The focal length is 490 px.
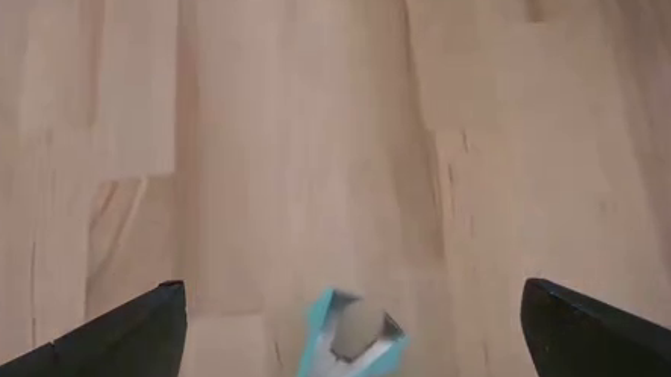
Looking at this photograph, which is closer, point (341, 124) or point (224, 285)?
point (224, 285)

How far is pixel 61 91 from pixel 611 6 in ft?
1.077

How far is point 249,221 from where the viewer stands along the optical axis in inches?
10.12

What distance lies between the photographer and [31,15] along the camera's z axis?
0.302 m

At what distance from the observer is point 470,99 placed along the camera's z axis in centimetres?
28.2

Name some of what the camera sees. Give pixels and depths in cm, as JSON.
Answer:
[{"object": "wooden table", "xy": [212, 123], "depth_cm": 27.7}, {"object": "teal staple remover", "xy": [329, 374], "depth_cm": 21.9}]

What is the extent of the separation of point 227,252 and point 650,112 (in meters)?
0.242

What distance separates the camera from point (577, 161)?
0.270 m

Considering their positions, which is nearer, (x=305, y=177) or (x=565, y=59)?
(x=305, y=177)

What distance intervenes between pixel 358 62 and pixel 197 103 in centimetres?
9.5

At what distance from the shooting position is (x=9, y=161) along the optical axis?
269 millimetres

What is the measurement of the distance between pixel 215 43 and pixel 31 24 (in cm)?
11.8

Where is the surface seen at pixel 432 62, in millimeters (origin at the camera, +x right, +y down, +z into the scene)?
(55, -72, 290)

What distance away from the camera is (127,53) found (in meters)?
0.292

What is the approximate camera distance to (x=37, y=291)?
0.248m

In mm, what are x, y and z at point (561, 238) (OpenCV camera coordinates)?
(115, 26, 255)

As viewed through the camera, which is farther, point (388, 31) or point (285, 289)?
point (388, 31)

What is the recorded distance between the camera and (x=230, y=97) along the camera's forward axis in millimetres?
282
